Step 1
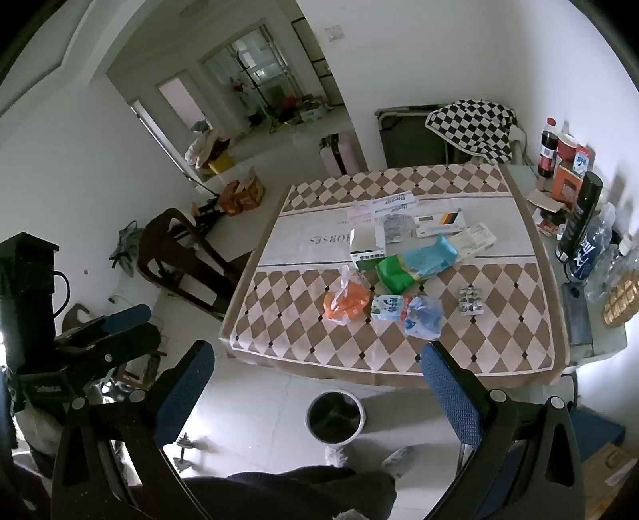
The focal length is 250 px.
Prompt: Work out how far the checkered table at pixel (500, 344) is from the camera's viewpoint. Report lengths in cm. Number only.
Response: 36.6

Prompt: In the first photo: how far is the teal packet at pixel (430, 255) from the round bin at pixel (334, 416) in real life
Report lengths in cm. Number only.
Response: 80.7

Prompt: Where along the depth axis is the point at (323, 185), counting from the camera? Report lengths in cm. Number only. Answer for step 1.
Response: 85.7

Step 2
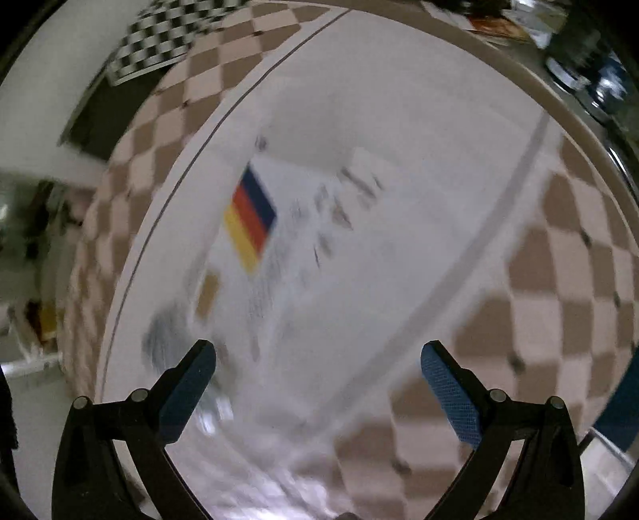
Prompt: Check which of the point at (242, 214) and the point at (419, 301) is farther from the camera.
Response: point at (242, 214)

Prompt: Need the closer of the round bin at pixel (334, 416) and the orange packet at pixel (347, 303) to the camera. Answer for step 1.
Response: orange packet

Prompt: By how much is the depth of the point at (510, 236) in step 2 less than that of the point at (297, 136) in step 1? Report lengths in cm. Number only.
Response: 296.2

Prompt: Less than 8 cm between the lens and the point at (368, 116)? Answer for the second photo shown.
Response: No.

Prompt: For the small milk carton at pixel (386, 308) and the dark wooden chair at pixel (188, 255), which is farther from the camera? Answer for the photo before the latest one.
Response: dark wooden chair

